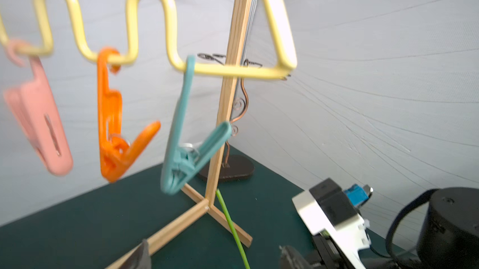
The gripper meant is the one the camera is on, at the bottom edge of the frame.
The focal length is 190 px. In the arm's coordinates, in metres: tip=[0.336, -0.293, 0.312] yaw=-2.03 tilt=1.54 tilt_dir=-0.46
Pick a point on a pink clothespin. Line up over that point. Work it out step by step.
Pink clothespin: at (30, 99)
Where the gripper would land: below the picture
Offset right in the picture ≈ -0.113 m
Offset up in the picture ≈ 0.047 m
Picture right, in the arm's axes = (cos(yaw), sin(yaw)) = (cos(-2.03), sin(-2.03)) = (-0.443, -0.896)
Picture up, in the arm's axes = (-sin(yaw), cos(yaw)) = (0.896, -0.443)
Move = offset right × picture right + offset up × picture up = -0.113 × (-0.443, -0.896) + 0.047 × (0.896, -0.443) = (0.092, 0.080) m
Goal = tip + move = (0.336, -0.293) + (0.092, 0.080) = (0.428, -0.213) m
Distance to move = √(0.092² + 0.080²) = 0.122 m
Lined up before moving (within 0.02 m)? 0.122 ≥ 0.02, so no
